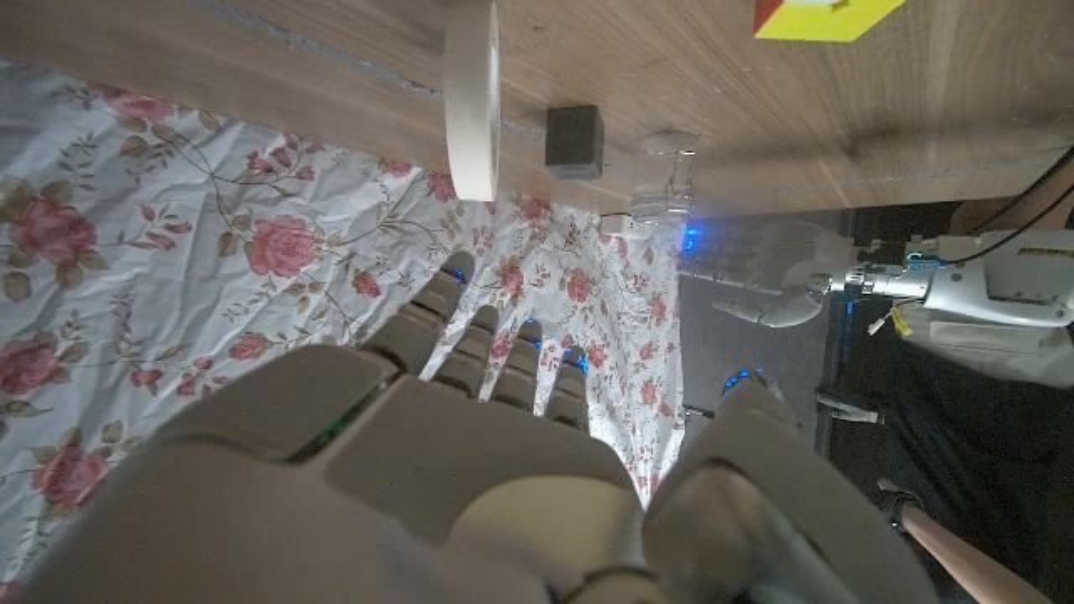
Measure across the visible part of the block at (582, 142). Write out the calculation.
Actual size ≈ 5.9 cm
Edge pixels: (546, 142), (603, 142)
Apparent size = 603 - 546 = 57 px
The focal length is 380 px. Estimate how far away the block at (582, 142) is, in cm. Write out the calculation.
Depth = focal length × actual size / apparent size = 380 × 5.9 / 57 = 39.3 cm
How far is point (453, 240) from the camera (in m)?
0.675
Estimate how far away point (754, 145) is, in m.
0.455
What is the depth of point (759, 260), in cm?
49.7
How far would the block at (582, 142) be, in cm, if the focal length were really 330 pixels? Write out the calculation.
Depth = focal length × actual size / apparent size = 330 × 5.9 / 57 = 34.2 cm
